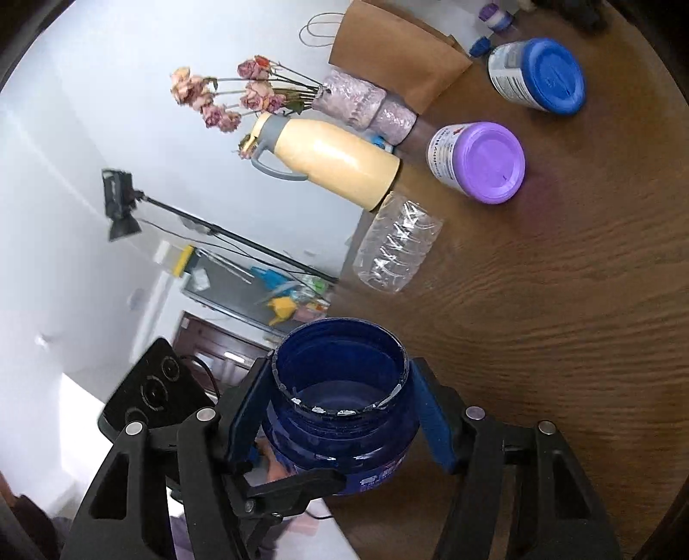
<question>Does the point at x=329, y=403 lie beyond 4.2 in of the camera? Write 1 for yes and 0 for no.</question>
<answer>1</answer>
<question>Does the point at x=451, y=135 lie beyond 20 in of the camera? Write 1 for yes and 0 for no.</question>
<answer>0</answer>
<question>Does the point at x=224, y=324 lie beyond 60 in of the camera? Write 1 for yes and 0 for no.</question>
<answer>1</answer>
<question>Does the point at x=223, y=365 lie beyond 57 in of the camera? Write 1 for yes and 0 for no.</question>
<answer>1</answer>
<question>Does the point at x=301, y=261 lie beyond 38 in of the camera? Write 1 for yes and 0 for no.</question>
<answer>1</answer>
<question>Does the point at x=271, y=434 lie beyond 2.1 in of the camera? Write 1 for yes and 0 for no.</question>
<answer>1</answer>
